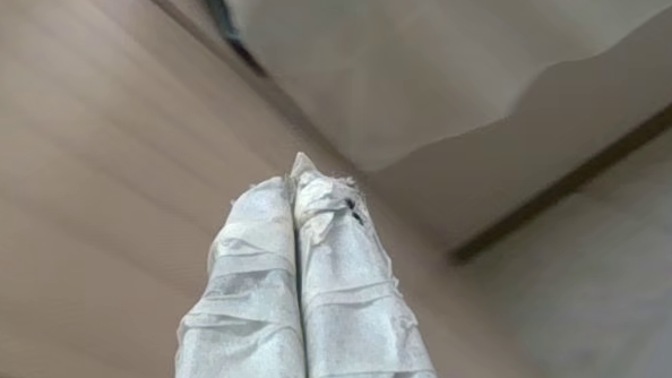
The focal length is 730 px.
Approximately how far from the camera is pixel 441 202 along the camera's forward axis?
0.828 m

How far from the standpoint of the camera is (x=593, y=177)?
2.955 ft

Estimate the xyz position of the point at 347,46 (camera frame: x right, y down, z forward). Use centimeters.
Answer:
(0.8, -12.1, 64.3)

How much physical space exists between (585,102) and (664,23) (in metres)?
0.100

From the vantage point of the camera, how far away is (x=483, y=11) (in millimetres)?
653

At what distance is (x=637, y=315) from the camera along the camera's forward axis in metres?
0.799

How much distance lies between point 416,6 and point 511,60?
11.8cm

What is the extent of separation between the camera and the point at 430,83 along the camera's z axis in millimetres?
693

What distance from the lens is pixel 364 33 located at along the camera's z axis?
63.8 centimetres

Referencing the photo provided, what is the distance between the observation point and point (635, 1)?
69.0 centimetres

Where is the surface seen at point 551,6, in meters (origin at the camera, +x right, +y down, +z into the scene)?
(0.182, -0.156, 0.669)

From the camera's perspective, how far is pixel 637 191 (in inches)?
34.08

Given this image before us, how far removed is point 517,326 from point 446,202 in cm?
17.2

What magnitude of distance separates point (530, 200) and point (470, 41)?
0.978 ft

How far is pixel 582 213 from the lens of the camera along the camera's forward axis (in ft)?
2.916

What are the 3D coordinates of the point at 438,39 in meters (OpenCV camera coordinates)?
(0.086, -0.129, 0.659)
